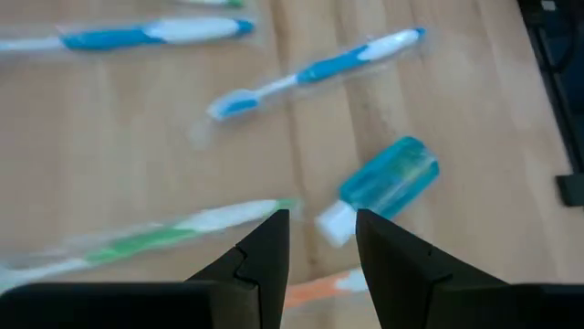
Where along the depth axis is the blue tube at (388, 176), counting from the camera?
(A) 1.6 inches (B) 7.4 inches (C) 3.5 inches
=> B
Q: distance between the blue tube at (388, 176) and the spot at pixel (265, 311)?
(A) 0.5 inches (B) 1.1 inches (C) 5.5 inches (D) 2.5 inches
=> C
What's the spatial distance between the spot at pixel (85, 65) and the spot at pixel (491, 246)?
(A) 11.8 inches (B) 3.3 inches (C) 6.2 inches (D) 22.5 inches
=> A
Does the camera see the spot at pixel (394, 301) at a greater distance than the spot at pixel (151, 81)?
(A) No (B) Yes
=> A
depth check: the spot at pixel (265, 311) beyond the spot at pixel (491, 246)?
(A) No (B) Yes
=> A
